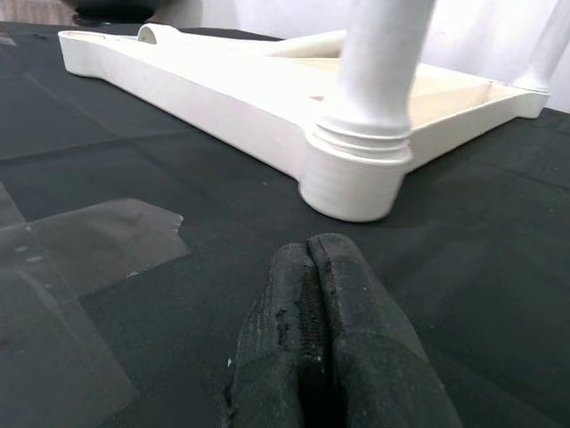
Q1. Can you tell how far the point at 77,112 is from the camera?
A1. 10.9in.

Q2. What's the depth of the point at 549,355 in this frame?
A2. 5.6in.

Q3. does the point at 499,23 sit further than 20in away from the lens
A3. Yes.

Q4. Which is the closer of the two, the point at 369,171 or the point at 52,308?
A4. The point at 52,308.

